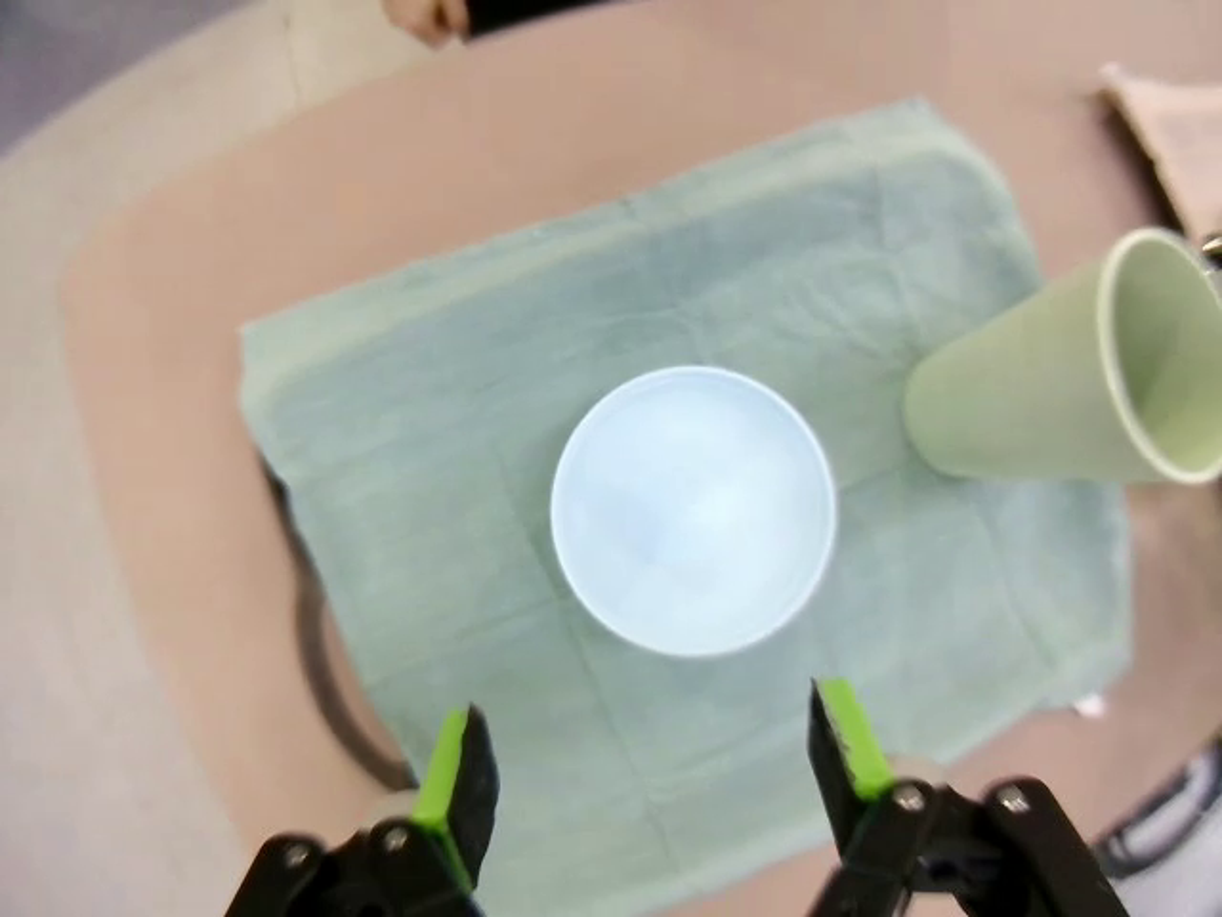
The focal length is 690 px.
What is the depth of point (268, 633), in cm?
29.9
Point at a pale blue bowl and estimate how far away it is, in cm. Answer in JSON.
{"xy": [692, 509], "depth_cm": 30.3}
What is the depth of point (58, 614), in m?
0.916
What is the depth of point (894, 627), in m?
0.343
